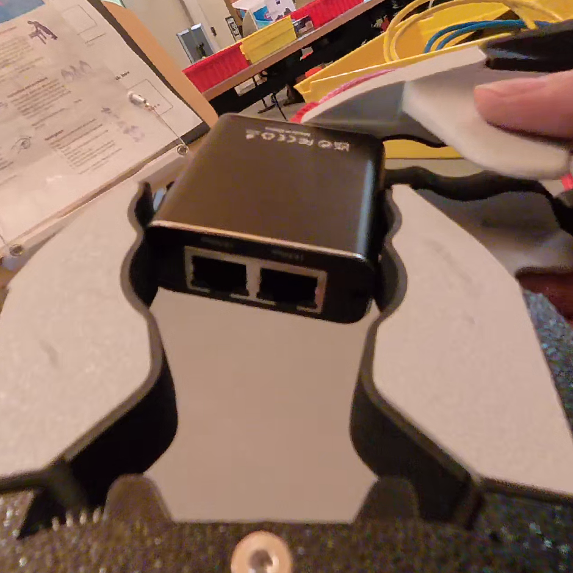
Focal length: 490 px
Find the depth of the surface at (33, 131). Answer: 471 mm
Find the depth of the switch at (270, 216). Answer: 109 mm
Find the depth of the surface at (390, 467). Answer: 77 mm
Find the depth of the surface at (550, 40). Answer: 133 mm
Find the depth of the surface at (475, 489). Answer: 65 mm
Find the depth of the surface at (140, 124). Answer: 511 mm
